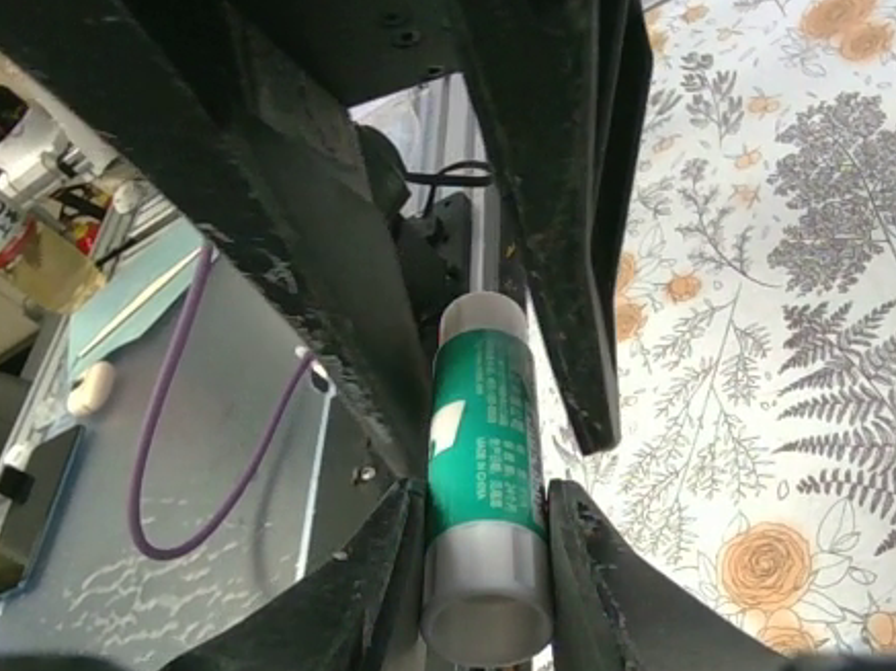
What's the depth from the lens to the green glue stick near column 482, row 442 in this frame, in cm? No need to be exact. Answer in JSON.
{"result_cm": 14}
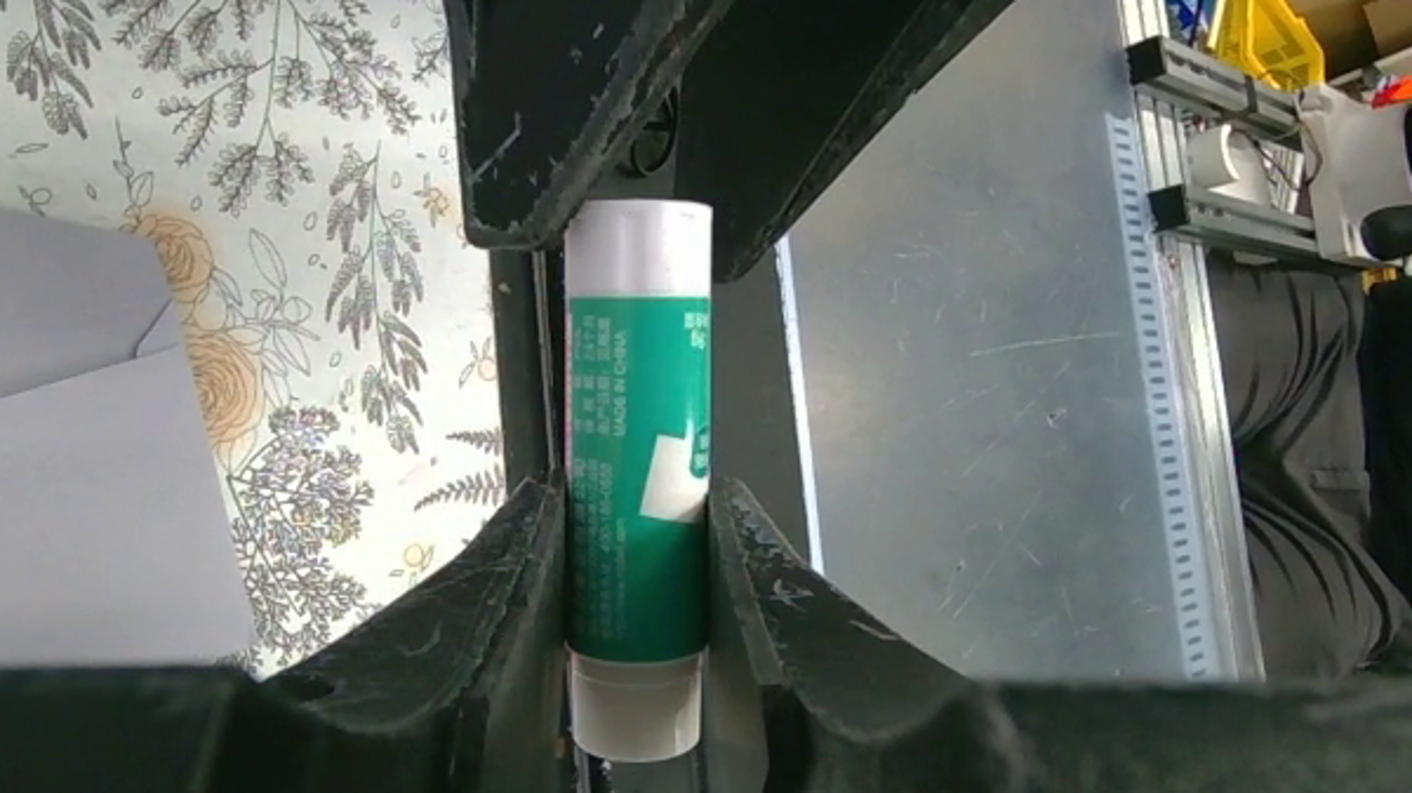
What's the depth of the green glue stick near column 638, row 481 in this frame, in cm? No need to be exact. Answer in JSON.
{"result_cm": 13}
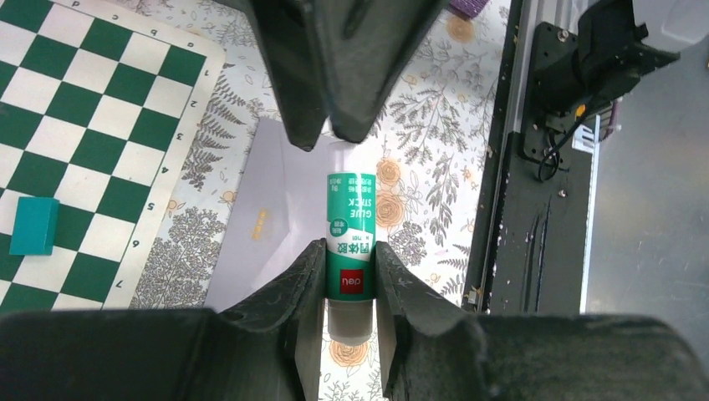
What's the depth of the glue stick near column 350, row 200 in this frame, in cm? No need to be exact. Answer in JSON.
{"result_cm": 13}
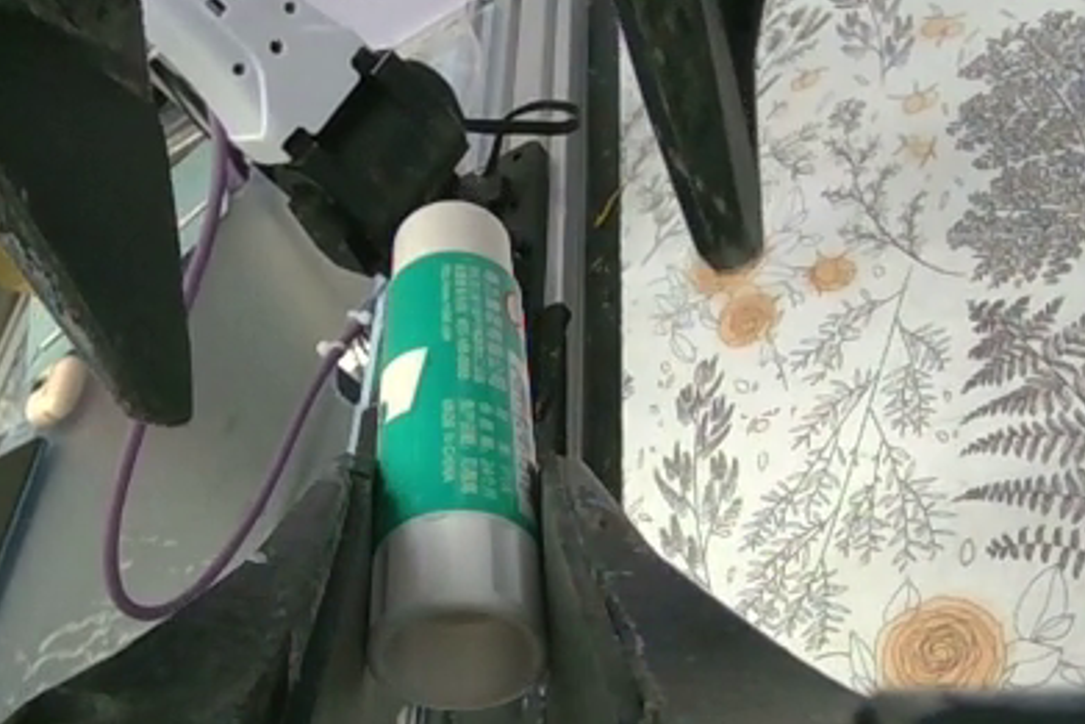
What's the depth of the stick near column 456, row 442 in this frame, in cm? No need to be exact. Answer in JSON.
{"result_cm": 14}
